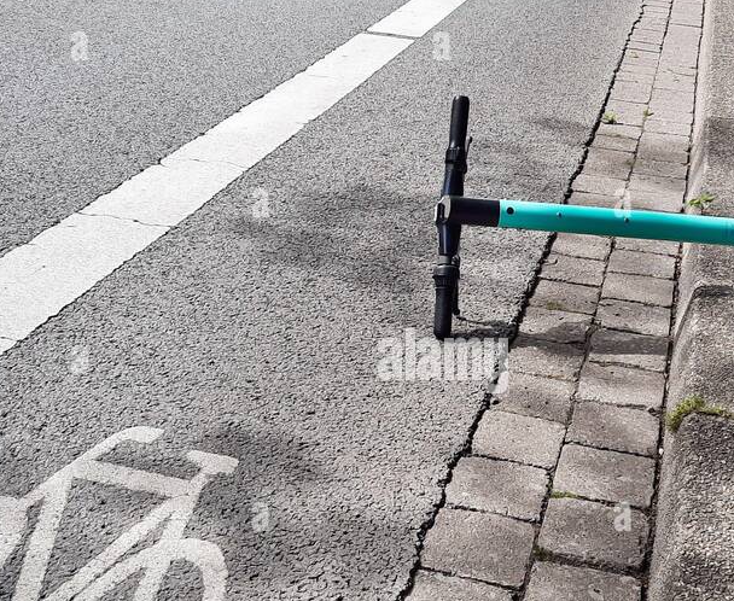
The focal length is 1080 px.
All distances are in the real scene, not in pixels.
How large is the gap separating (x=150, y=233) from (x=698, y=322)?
6.27 feet

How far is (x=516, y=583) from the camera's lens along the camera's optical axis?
2260 mm

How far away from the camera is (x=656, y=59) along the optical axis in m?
7.07

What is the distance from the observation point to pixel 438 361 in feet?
10.5

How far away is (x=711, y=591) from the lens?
82.1 inches

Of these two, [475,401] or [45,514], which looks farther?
[475,401]

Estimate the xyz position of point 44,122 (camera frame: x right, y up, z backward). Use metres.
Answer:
(-1.41, 0.77, -4.96)

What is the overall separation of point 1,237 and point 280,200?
1.04 metres

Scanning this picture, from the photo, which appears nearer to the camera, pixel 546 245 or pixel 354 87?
pixel 546 245

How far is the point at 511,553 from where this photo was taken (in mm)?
2361

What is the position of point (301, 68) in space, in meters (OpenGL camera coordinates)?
(-0.35, 1.27, -6.17)

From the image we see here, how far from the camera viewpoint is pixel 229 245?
3.86 m

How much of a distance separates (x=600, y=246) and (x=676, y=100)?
2.39 meters

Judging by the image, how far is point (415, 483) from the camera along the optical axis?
2.61 meters

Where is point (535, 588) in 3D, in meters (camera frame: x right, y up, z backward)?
(0.36, -0.62, -2.24)

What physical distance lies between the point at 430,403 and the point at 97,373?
912 mm

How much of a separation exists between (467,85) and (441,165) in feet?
4.72

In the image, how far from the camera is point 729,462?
2.52m

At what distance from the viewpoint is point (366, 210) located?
4.28m

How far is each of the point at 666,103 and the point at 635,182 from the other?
147 centimetres

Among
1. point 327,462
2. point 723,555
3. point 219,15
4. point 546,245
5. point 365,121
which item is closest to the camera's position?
point 723,555

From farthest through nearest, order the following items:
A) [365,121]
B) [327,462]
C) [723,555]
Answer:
[365,121] → [327,462] → [723,555]

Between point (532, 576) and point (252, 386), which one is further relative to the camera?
point (252, 386)
